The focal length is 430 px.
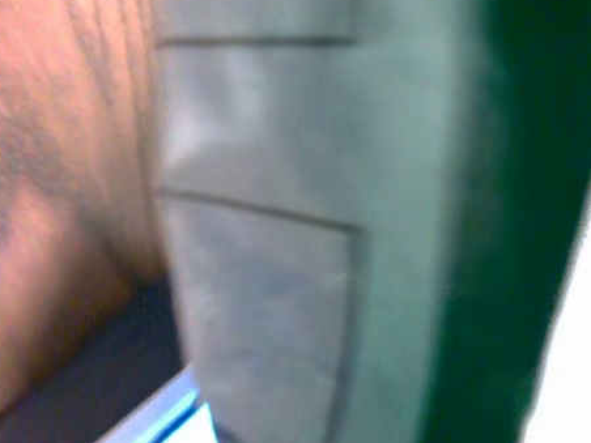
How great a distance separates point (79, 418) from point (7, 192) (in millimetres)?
78

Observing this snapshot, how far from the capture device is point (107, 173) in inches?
7.02

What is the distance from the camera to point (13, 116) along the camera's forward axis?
150 mm

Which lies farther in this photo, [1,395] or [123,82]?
[123,82]

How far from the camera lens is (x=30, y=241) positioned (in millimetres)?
157

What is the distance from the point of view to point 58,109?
0.527 ft

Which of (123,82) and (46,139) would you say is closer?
(46,139)

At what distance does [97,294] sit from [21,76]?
3.32 inches

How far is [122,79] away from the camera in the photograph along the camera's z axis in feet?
0.587

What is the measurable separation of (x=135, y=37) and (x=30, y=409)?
14.6 centimetres

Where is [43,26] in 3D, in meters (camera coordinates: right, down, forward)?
(-0.087, -0.068, 0.155)

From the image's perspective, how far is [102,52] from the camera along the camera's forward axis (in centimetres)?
17.2

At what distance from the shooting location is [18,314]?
15.6 centimetres

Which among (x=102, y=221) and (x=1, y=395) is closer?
(x=1, y=395)

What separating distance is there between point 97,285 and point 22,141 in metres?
0.061

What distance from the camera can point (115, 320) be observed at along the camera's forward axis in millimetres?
183

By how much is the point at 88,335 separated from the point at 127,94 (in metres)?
0.099

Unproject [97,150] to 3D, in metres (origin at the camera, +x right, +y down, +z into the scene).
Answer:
(-0.077, -0.028, 0.174)

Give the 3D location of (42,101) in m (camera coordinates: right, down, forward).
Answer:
(-0.088, -0.042, 0.156)

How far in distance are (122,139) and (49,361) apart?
0.297 feet

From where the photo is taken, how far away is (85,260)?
0.570 feet
